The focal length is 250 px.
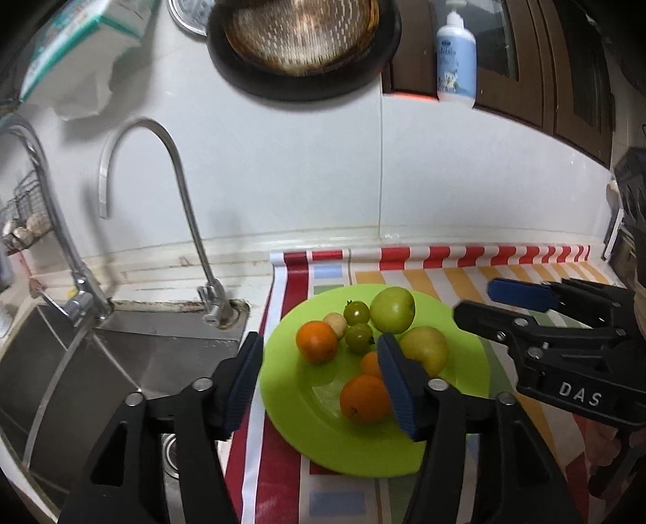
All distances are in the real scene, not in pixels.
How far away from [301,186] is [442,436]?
0.312m

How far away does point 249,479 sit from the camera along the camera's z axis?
0.456ft

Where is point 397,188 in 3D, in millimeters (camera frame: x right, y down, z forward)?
(106, -117, 313)

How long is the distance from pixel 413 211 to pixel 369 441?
11.66 inches

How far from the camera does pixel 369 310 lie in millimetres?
273

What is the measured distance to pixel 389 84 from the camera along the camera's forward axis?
0.914 ft

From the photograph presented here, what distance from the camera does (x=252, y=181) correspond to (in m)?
0.305

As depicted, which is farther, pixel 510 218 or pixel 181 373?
pixel 510 218

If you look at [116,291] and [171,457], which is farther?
[116,291]

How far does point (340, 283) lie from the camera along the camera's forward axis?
0.346 meters

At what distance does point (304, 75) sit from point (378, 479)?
1.241ft

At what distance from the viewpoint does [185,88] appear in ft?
0.718

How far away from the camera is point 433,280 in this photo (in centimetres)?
33.4

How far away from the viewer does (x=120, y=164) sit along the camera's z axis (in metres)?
0.268

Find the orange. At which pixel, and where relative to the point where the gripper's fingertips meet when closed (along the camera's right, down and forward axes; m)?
(317, 342), offset (-0.002, 0.025, 0.082)

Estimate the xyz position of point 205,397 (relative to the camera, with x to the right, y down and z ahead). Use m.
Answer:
(-0.038, 0.041, 0.068)

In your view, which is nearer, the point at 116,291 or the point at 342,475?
the point at 342,475

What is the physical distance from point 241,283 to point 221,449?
9.60 inches

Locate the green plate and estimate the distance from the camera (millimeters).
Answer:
(307,439), 157 millimeters
